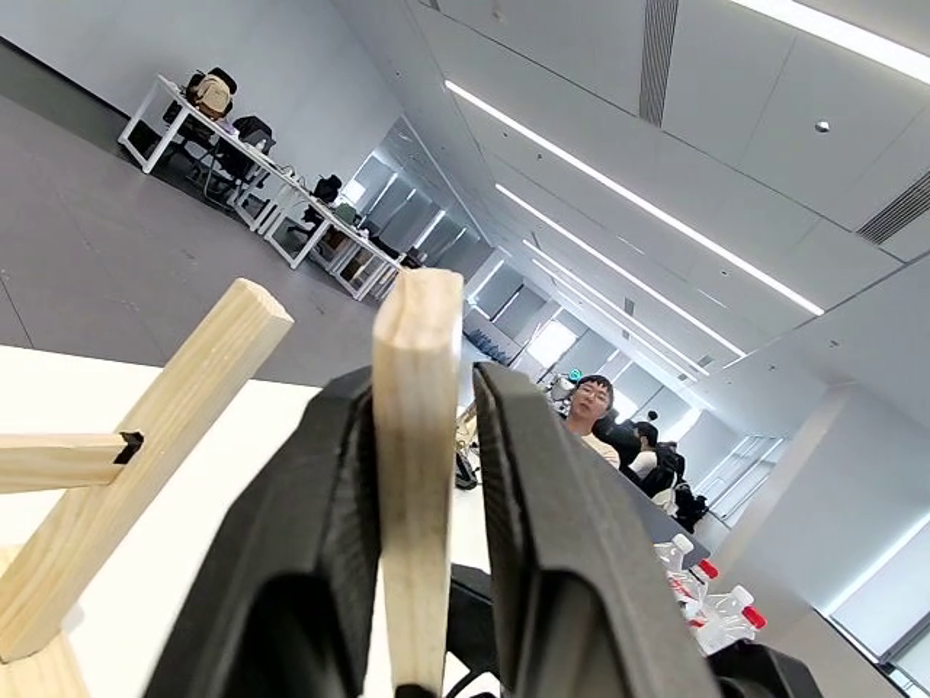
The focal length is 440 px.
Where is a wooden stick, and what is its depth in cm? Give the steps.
Position in the image: (417, 323)
Edges: (379, 480), (451, 482)
Size in pixels = √((451 - 379)² + (482 - 480)²) = 72 px
Actual size ≈ 1.3 cm
Distance = focal length · actual size / size in pixels = 440 · 1.3 / 72 = 7.9 cm
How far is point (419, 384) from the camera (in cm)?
7.3
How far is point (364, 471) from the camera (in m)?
0.073
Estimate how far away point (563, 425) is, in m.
0.071
